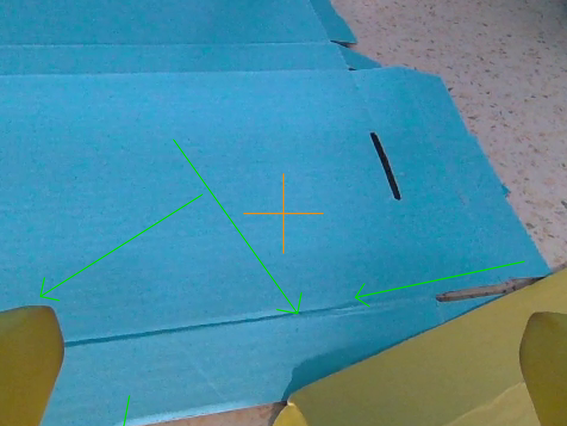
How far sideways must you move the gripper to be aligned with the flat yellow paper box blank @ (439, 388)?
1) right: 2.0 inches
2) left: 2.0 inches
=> 1
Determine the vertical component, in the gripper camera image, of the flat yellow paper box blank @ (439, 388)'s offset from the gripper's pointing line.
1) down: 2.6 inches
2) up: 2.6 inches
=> 1
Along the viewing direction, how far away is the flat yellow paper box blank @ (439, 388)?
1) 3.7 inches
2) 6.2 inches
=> 2
